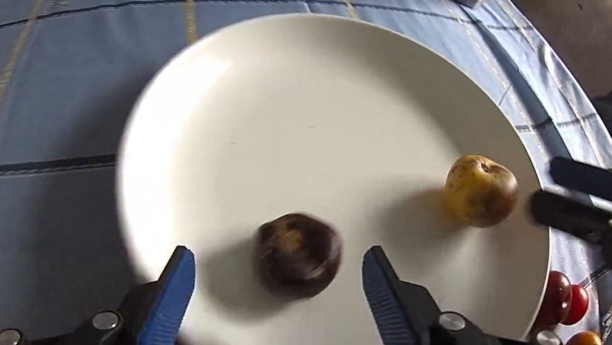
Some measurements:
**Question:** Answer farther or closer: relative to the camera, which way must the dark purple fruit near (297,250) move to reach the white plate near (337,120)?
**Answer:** Farther.

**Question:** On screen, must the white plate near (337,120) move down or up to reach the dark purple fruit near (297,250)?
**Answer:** Down.

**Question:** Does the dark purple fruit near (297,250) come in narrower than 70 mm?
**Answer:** Yes.

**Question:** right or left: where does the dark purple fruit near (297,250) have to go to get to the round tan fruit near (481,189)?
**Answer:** Right.

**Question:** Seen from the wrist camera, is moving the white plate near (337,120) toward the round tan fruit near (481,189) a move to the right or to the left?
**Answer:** Right.

